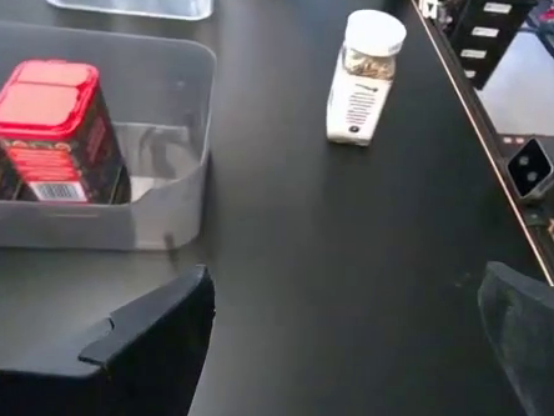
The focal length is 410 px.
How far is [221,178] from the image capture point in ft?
1.121

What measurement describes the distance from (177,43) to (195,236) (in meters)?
0.141

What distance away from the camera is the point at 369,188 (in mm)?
351

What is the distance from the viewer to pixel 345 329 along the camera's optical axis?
0.273 m

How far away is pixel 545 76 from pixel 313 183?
2.352 m

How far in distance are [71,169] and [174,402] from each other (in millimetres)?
215

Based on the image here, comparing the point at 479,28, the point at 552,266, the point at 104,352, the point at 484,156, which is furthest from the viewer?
the point at 479,28

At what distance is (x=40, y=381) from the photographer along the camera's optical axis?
0.157 feet

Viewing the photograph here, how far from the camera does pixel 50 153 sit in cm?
24.7

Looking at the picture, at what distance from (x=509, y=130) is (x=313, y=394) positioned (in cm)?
190.4

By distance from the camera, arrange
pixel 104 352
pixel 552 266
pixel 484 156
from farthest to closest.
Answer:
pixel 484 156, pixel 552 266, pixel 104 352

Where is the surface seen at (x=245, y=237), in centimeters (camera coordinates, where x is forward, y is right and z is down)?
(30.9, -2.4, 2.3)

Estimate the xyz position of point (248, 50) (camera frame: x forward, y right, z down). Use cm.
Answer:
(45.3, -3.0, -17.4)

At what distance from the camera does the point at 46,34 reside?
296mm

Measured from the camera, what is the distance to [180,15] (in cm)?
46.7

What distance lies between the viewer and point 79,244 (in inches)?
11.14

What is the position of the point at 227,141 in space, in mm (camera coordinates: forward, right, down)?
(367, -43, -59)

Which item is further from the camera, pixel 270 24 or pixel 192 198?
pixel 270 24

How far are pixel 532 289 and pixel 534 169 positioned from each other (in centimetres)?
30.8

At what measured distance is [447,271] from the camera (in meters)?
0.307

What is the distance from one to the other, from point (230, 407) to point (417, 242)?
0.187m

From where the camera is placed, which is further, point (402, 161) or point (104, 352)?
point (402, 161)

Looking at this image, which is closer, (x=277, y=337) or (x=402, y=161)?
(x=277, y=337)
